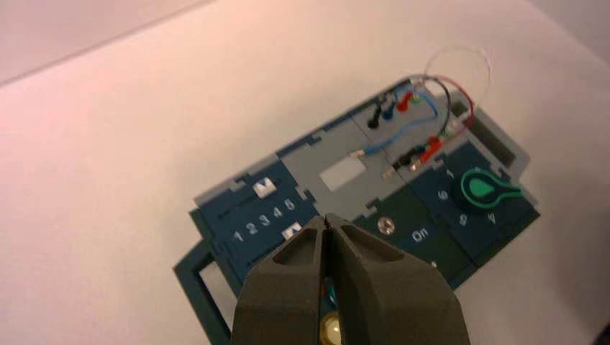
| deeper object, the point at column 362, row 198 vs the point at column 370, row 74 | the point at column 370, row 74 |
| viewer distance to the point at column 169, row 307 | 35.5 cm |
| the point at column 362, row 198 ↔ the point at column 164, row 221 distance | 25.0 cm |
